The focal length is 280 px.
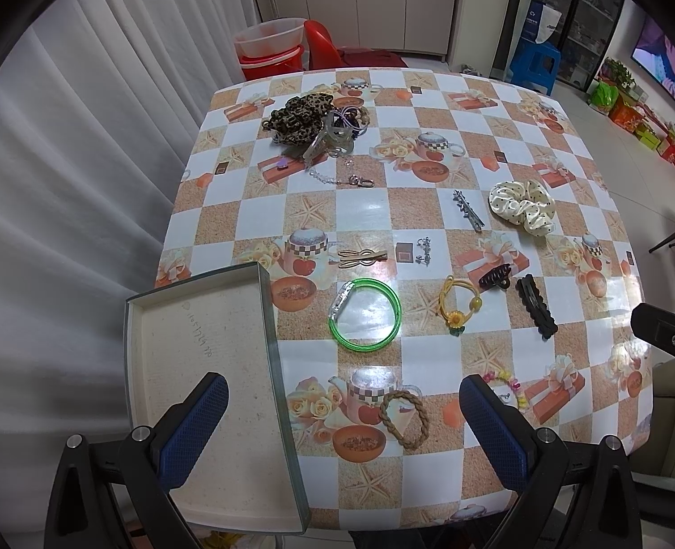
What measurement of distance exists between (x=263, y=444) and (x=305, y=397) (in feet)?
0.236

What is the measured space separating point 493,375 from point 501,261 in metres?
0.138

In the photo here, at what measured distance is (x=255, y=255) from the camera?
332mm

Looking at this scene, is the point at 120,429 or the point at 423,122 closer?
the point at 423,122

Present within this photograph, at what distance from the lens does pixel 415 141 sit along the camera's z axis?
37.6cm

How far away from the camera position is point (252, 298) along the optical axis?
0.309 meters

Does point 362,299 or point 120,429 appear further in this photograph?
point 120,429

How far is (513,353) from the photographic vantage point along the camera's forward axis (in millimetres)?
257

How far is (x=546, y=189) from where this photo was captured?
1.087 ft

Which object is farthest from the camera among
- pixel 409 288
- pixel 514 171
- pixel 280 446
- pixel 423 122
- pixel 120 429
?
pixel 120 429

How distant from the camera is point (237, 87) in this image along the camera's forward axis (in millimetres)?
474

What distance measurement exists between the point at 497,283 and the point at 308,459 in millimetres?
286

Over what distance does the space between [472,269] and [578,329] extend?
7.01 inches

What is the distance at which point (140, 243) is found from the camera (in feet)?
1.767

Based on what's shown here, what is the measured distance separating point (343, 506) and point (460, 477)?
0.420 ft

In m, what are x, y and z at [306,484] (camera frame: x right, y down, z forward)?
(-0.034, 0.219, 0.228)

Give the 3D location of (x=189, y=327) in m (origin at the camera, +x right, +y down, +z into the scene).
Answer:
(-0.184, 0.062, 0.304)

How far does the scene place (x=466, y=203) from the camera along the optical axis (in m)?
0.323

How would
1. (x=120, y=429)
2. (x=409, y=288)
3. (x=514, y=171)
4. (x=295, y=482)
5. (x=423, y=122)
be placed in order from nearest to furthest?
(x=295, y=482)
(x=409, y=288)
(x=514, y=171)
(x=423, y=122)
(x=120, y=429)

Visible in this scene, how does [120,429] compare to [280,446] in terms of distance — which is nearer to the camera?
[280,446]

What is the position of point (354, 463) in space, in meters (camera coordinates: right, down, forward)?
(0.017, 0.191, 0.233)

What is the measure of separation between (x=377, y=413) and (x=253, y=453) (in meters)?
0.142

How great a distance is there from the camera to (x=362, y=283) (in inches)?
11.98
